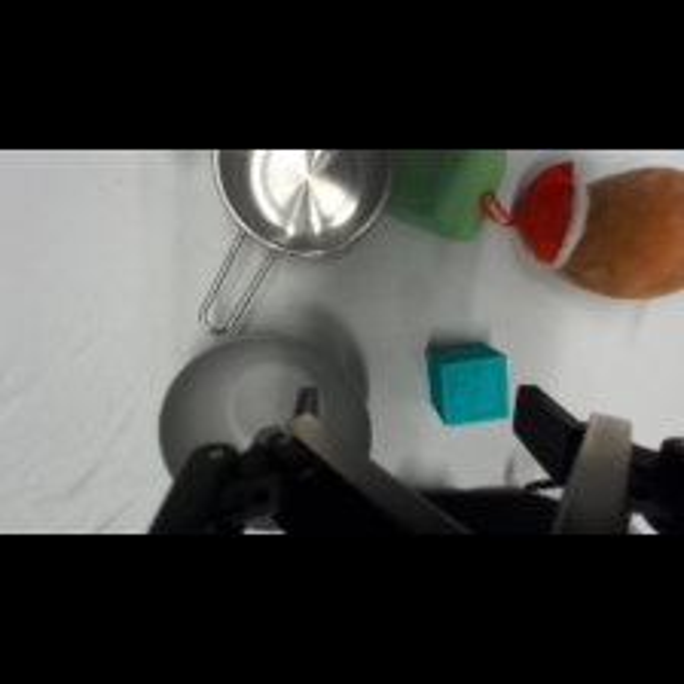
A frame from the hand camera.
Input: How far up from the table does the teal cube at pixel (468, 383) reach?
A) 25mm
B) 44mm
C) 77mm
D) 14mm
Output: B
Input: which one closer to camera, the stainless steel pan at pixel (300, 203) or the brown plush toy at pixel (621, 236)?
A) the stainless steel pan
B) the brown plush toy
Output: B
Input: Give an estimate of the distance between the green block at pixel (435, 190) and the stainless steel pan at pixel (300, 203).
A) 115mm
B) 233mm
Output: A
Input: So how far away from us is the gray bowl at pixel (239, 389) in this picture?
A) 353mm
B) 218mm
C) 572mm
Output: A
